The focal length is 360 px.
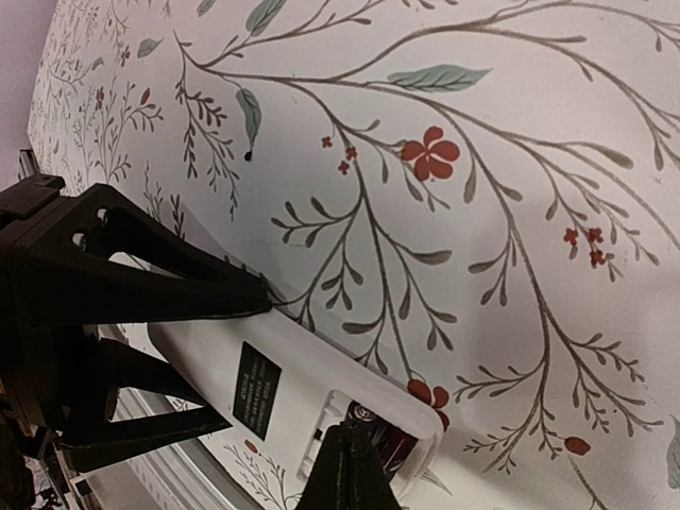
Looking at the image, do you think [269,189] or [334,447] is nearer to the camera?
[334,447]

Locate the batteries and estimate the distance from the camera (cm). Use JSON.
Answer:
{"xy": [395, 443], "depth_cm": 9.4}

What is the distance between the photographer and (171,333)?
139 millimetres

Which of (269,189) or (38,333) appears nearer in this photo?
(38,333)

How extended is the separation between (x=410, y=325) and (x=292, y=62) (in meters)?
0.095

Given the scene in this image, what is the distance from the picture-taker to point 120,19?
189 mm

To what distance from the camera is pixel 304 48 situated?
11.0 cm

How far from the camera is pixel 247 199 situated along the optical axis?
0.131 m

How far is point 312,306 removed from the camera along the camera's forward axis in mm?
120

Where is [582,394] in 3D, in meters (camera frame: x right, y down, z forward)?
(0.064, 0.038, 0.076)

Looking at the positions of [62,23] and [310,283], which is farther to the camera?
[62,23]

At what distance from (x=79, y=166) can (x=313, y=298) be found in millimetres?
252

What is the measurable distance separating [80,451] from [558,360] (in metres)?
0.162

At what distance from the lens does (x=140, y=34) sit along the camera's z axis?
0.561 ft

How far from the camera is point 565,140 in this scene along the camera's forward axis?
74 millimetres

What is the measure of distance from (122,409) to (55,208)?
0.223 m

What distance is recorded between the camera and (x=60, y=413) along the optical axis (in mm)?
100

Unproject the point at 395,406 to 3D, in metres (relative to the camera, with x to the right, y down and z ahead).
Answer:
(0.015, 0.044, 0.096)
